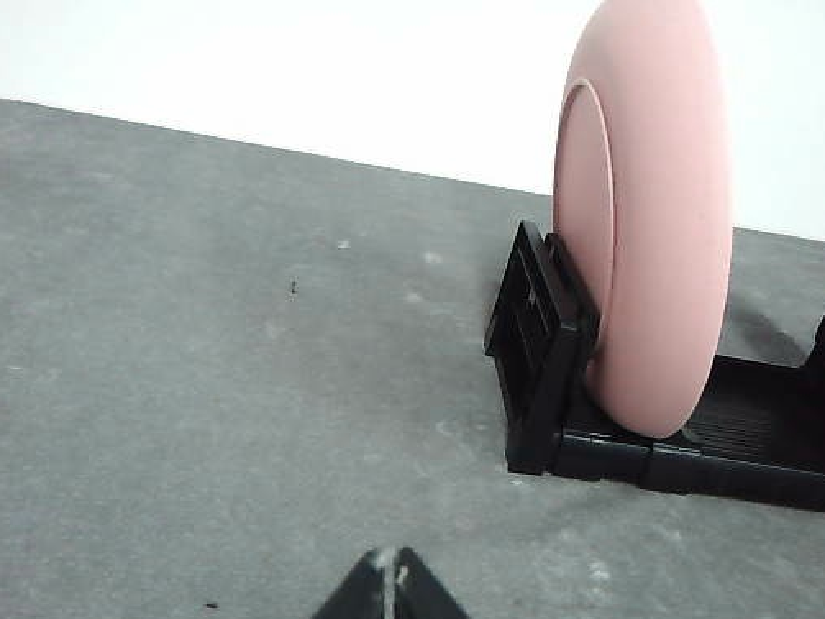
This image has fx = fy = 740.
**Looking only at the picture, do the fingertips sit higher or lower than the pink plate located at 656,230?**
Lower.

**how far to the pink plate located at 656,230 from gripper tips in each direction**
Right 0.093 meters; up 0.033 meters; forward 0.161 meters.

